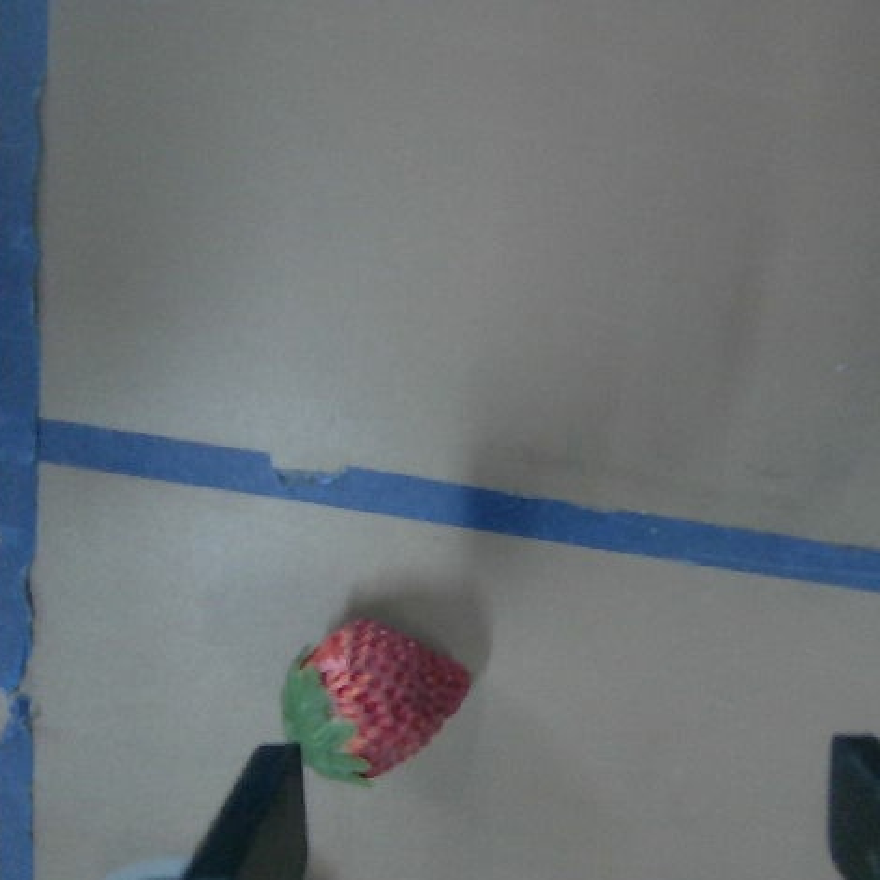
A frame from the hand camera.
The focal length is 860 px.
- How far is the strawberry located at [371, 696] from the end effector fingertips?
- 1.5 inches.
